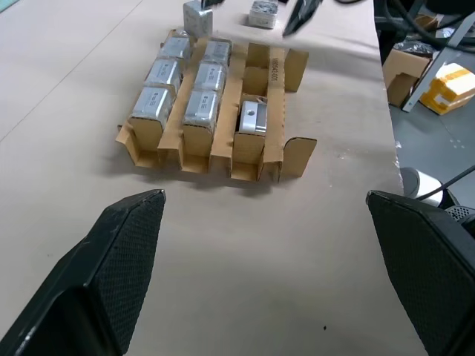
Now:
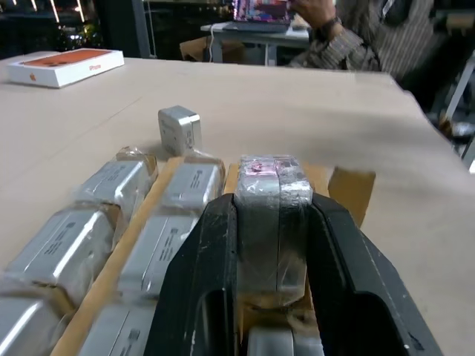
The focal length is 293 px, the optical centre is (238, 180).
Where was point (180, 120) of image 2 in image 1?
[200, 12]
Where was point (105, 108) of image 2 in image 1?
out of view
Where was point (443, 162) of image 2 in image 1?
[368, 54]
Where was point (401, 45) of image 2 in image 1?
out of view
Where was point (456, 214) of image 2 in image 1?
[357, 83]
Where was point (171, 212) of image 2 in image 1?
[208, 64]
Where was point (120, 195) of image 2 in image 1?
[180, 55]
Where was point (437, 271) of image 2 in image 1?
[332, 105]
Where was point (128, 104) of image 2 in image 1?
out of view
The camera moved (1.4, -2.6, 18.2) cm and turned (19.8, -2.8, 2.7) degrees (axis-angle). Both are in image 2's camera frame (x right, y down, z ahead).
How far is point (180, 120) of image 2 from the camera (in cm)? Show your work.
Match in image 1: (200, 12)
Lens distortion: small
With the camera's turn undone = (200, 12) rotated by (-19.8, 2.8, -2.7) degrees = (214, 130)
Parallax in x = 214 − 180 = 34 px
Pixels from centre = 214 − 238 = -24 px
Depth = (focal length × move right − pixels from centre × move ahead) ÷ parallax = (293 × 1.4 − (-24) × 18.2) ÷ 34 = (410.2 − (-436.8)) ÷ 34 = 847 ÷ 34 = 24.9 cm
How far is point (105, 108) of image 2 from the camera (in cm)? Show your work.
Match in image 1: out of view, so can't triangulate
Depth by eye ≈ 36.8 cm
